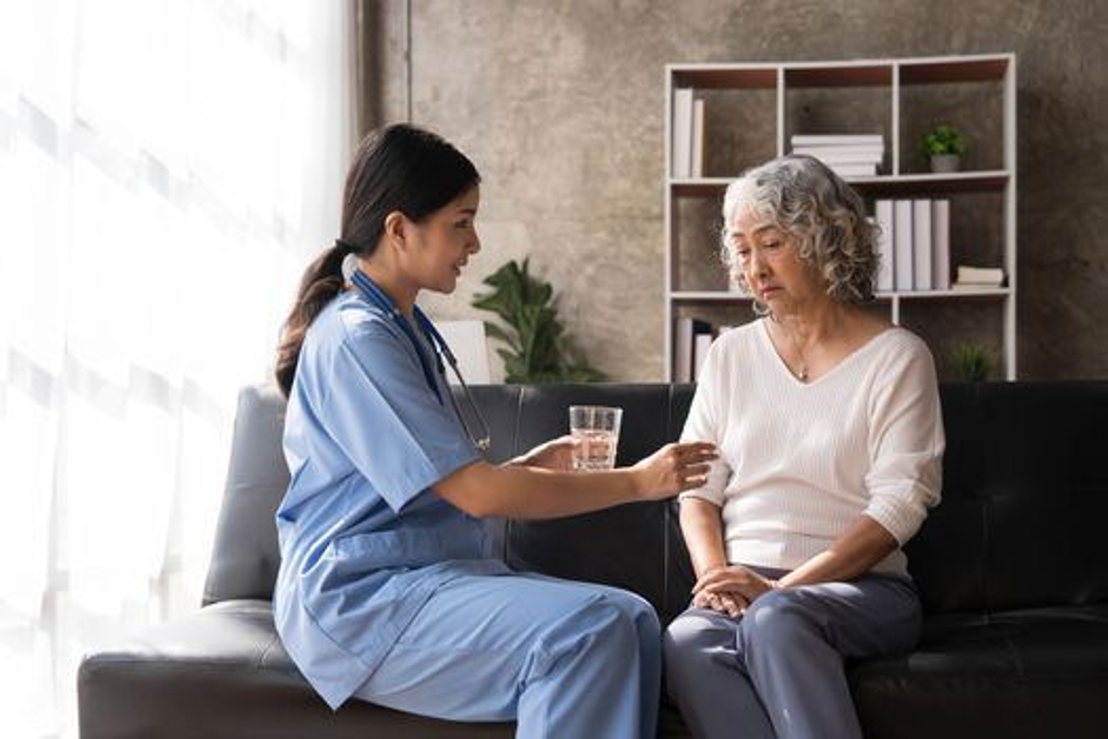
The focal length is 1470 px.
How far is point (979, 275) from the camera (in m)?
4.78
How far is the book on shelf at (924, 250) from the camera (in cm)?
475.0
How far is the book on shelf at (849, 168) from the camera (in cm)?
478.9
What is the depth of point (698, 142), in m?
4.84
